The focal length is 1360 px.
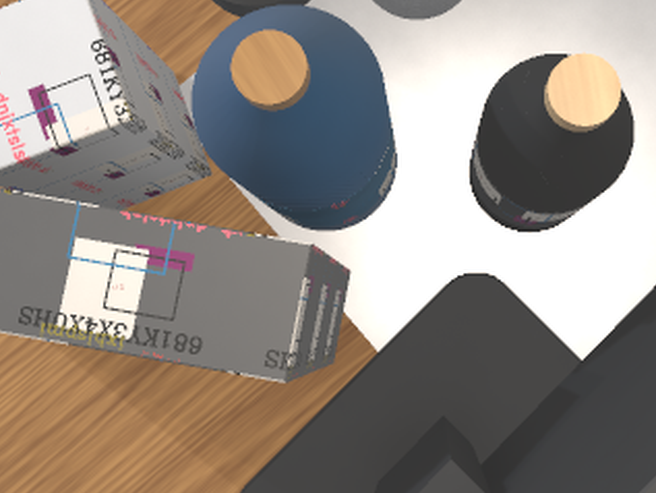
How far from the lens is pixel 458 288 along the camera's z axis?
32.71 inches

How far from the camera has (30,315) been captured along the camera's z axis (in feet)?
1.868

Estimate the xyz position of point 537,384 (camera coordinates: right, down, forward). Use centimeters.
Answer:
(12.7, 8.3, 82.4)

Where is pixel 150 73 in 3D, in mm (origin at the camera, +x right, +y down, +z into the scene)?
(-95, -94, 745)

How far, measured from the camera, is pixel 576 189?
64.0 cm

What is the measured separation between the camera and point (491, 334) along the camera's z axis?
0.828 m

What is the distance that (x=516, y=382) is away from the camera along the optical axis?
825 millimetres

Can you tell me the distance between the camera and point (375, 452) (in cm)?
82.9

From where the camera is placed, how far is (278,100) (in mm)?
540

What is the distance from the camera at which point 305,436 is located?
2.732ft
